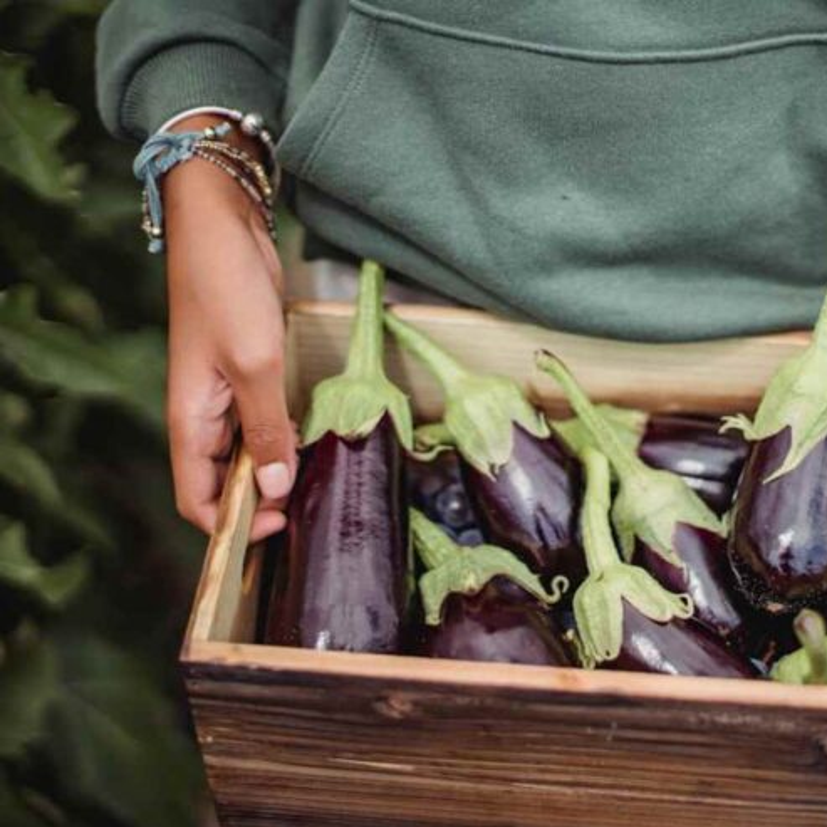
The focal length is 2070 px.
Q: Width across the beaded bracelet at x=207, y=151, please. Report lengths in centimetres. Roughly is fine. Number only.
A: 6
Q: What's the distance from my viewpoint to the beaded bracelet at x=207, y=151 in centimetres? Roughly is fine. Number only.
A: 101
Q: i need the depth for the wooden crate
Report lengths in centimetres. Roughly is fine. Number only.
A: 85
